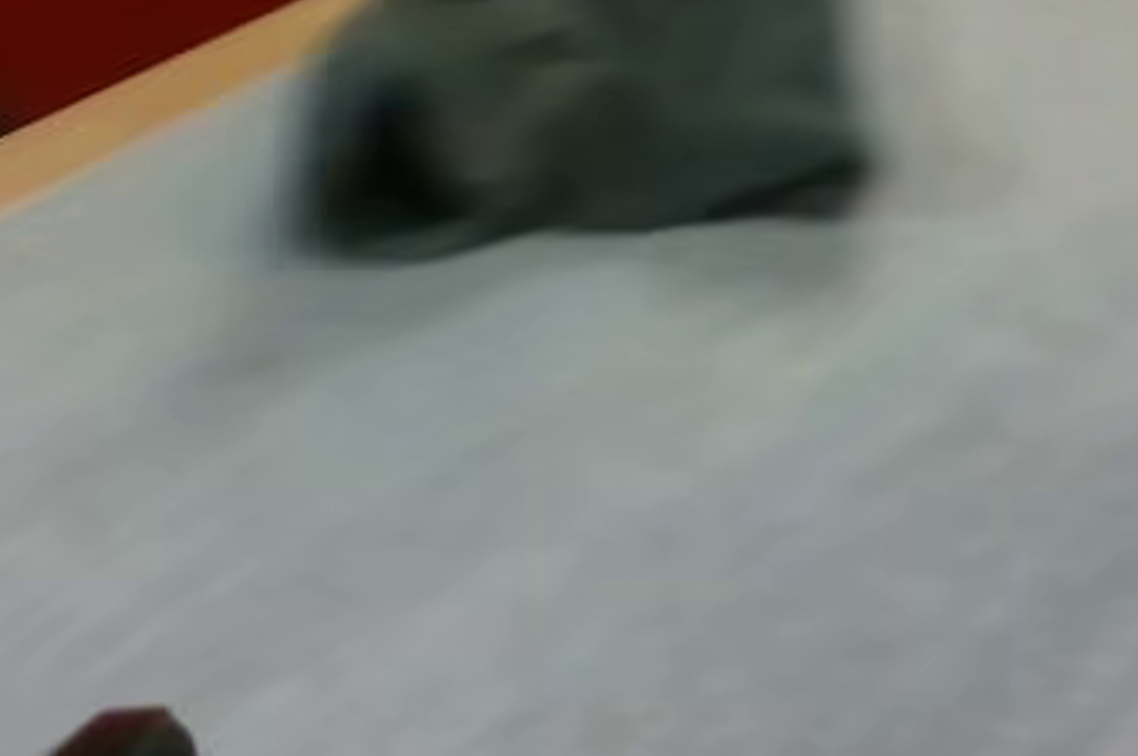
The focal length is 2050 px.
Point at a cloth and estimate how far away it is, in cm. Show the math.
Pixel: (609, 72)
Edges: (310, 103), (841, 46)
Span in pixels = sqrt((841 - 310)**2 + (103 - 46)**2) = 534 px
True span ~ 17.5 cm
Depth = focal length * true span / span in pixels = 2050 * 17.5 / 534 = 67.2 cm
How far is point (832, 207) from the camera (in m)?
0.638
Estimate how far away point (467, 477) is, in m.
0.569
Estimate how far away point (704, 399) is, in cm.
58.0
